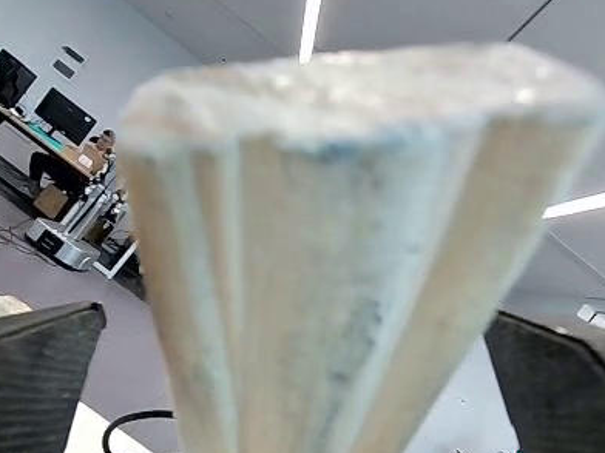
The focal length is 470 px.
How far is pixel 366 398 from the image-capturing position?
0.242 feet

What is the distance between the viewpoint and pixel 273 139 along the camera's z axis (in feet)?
0.16

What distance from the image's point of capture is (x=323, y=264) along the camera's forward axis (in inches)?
2.30

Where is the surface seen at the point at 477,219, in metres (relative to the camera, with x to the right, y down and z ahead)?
(0.022, -0.001, 0.060)

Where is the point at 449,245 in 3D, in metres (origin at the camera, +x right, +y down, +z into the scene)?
(0.019, 0.003, 0.061)

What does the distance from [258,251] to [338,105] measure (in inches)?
0.75

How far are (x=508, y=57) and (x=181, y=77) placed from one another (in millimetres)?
41

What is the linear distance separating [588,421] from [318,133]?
0.05 metres

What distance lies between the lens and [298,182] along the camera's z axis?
5.1 cm

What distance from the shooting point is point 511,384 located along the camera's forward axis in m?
0.08

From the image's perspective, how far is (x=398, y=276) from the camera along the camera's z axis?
60 mm

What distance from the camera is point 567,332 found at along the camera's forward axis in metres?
0.07

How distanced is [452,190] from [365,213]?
0.01 m

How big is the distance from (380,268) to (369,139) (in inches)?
0.70

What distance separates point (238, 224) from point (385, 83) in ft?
0.08

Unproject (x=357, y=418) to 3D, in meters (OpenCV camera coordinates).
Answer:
(0.009, 0.033, 0.077)

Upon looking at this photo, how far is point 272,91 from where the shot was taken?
55mm

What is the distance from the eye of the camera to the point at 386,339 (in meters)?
0.06
